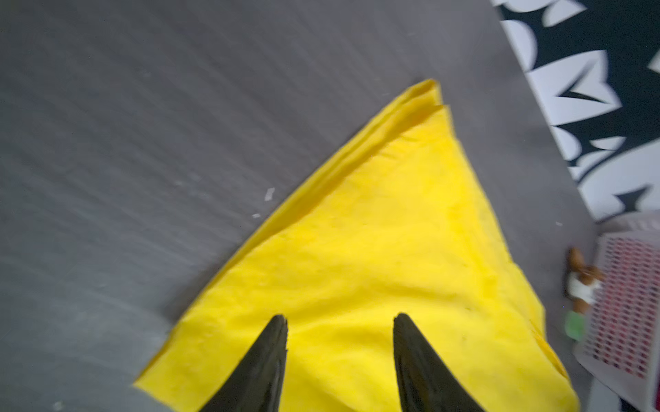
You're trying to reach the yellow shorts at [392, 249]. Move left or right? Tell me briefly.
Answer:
Easy: right.
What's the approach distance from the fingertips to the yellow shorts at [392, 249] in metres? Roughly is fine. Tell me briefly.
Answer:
0.12 metres from the fingertips.
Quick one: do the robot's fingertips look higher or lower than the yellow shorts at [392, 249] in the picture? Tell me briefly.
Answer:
The robot's fingertips are lower in the picture.
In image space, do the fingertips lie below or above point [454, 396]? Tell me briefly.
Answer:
The fingertips appear above point [454, 396] in the image.
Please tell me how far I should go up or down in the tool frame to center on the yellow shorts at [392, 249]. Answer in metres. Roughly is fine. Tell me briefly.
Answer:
You'd move 0.06 metres down.
